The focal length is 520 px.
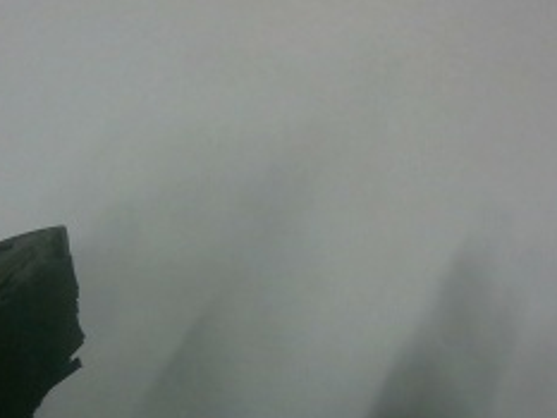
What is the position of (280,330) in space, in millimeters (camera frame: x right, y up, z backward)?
(1, -30, -126)

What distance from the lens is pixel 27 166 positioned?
5.61 inches

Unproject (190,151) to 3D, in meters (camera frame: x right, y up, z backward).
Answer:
(-0.025, 0.016, -0.148)

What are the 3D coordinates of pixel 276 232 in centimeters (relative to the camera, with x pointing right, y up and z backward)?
(-0.1, -0.6, -13.8)

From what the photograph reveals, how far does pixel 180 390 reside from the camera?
0.386 feet

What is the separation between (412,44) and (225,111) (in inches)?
2.64

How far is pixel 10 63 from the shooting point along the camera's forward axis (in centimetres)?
15.8

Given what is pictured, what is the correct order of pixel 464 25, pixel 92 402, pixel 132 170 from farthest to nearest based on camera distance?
pixel 464 25
pixel 132 170
pixel 92 402

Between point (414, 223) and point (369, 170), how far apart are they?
0.020 meters

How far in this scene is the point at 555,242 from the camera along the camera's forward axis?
14.2 cm

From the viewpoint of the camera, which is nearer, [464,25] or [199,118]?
[199,118]

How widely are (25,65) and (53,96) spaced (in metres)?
0.015

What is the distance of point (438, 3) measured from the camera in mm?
182

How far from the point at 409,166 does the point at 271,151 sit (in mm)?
40

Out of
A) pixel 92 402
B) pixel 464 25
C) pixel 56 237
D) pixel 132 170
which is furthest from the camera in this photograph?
pixel 464 25

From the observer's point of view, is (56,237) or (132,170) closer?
(56,237)

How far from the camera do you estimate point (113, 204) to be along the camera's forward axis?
5.46 inches

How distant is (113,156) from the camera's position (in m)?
0.146

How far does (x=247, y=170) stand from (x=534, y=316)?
85 mm

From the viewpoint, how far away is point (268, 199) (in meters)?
0.142

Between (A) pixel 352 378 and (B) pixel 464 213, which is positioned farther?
(B) pixel 464 213

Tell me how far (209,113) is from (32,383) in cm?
9.7

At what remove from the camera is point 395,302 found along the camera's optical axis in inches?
5.16
